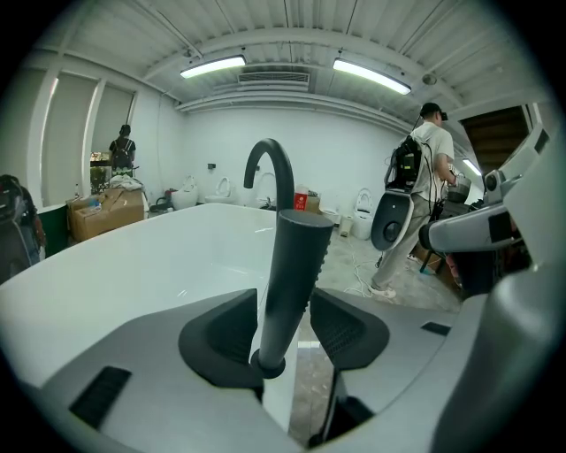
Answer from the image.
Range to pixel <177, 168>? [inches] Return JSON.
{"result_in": 130.8}
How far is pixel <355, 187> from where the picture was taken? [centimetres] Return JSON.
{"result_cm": 317.8}
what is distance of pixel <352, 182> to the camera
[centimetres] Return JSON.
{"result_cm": 315.5}
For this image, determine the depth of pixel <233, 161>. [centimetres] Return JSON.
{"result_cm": 331.2}
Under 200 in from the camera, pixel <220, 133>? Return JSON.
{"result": true}
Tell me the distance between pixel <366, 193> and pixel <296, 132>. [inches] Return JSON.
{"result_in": 92.5}
